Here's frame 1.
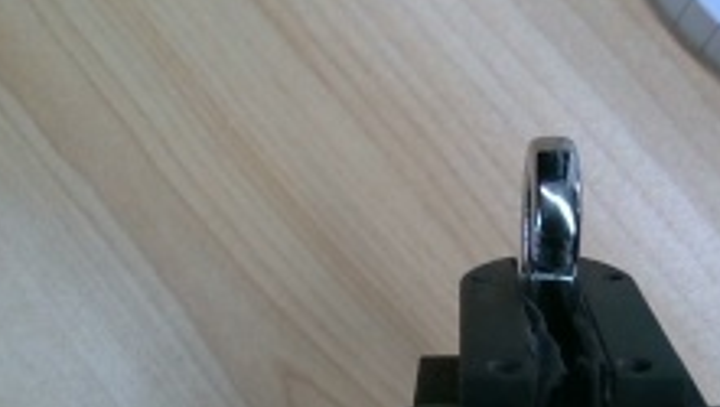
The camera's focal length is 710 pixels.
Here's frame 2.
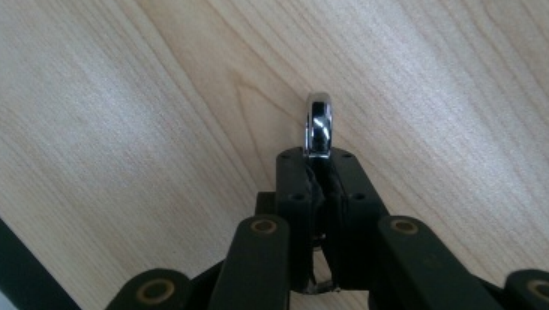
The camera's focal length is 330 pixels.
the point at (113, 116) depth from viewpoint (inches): 4.5
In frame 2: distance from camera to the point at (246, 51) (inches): 4.2
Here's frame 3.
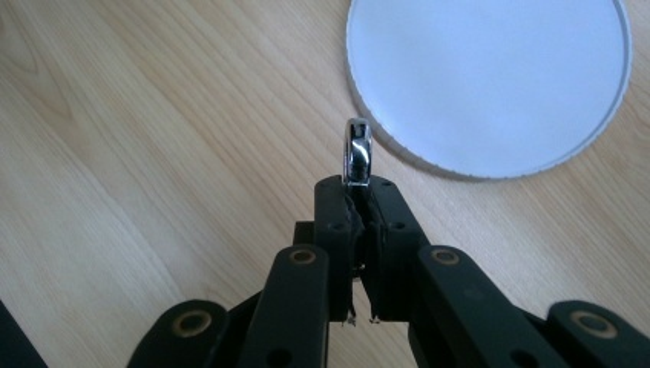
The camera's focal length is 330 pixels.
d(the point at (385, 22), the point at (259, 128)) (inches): 4.0
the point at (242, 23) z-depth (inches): 8.6
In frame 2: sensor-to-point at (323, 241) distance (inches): 3.5
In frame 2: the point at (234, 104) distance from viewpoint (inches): 4.3
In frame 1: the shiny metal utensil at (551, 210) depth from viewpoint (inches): 3.8
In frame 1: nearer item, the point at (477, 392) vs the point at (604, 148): point at (477, 392)
